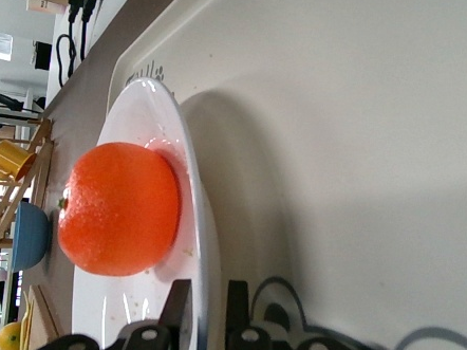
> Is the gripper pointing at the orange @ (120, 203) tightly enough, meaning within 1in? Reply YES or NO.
NO
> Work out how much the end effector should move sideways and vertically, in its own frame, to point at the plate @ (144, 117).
4cm left, 7cm up
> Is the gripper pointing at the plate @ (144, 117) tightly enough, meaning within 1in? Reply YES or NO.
NO
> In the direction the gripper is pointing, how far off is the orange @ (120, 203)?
4cm
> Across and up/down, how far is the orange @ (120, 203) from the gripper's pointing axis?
5cm left, 3cm up
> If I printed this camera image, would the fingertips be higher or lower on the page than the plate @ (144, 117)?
lower
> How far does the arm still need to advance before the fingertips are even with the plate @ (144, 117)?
8cm
